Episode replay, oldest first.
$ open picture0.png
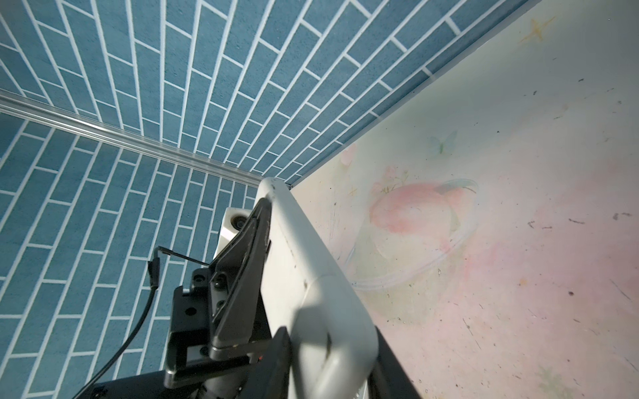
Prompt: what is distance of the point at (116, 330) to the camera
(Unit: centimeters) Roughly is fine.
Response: 50

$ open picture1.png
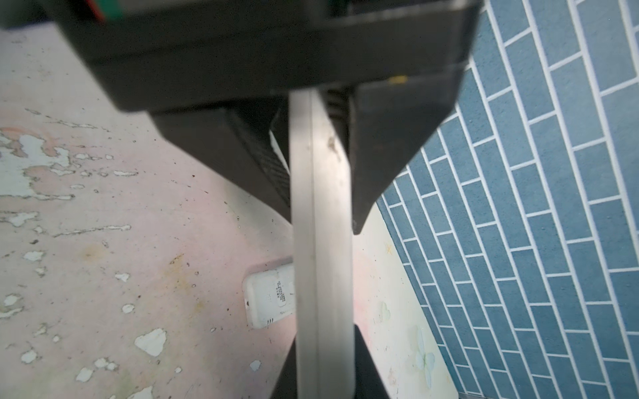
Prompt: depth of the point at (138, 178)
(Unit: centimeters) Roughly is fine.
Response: 20

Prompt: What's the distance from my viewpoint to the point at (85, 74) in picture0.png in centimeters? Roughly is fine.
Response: 43

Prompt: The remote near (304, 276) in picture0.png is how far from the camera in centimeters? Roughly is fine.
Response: 9

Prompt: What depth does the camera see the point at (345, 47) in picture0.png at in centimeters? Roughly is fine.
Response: 36

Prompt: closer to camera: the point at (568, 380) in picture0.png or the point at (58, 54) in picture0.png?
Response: point at (568, 380) in picture0.png

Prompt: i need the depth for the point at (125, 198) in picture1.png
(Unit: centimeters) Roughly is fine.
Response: 19

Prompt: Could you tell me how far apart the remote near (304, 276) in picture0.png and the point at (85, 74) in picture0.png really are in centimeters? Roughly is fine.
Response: 62

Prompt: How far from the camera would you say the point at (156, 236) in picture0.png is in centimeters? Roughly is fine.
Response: 58

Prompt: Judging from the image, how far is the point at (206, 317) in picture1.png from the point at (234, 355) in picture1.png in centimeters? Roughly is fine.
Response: 5

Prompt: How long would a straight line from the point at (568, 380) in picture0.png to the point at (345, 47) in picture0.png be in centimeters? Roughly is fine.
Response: 45

